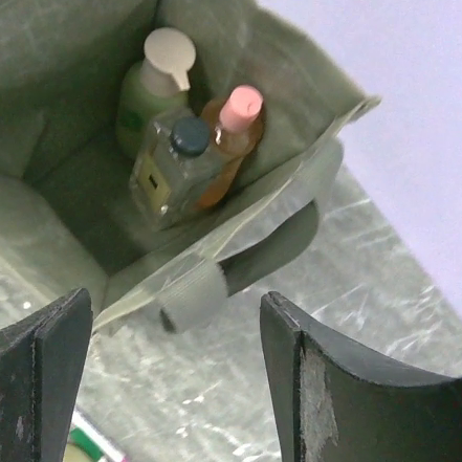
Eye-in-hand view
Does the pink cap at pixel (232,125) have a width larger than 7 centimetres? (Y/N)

N

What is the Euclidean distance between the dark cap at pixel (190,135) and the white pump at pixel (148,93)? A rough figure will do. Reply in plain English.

The real-world distance between the dark cap at pixel (190,135) and the white pump is approximately 8 centimetres.

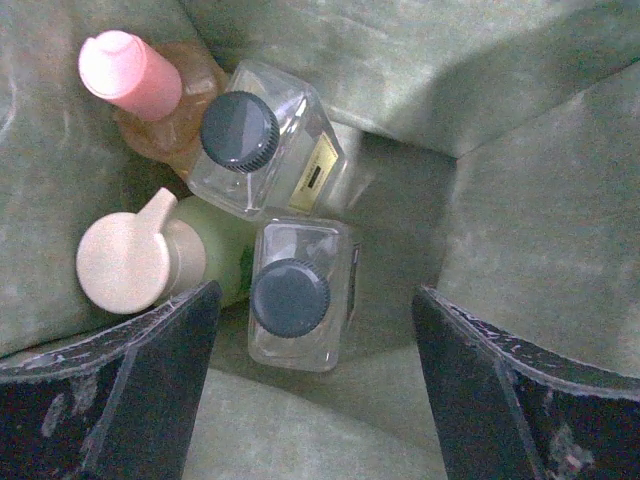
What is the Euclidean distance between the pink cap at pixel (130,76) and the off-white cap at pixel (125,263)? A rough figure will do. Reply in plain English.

The real-world distance between the pink cap at pixel (130,76) and the off-white cap at pixel (125,263) is approximately 8 centimetres.

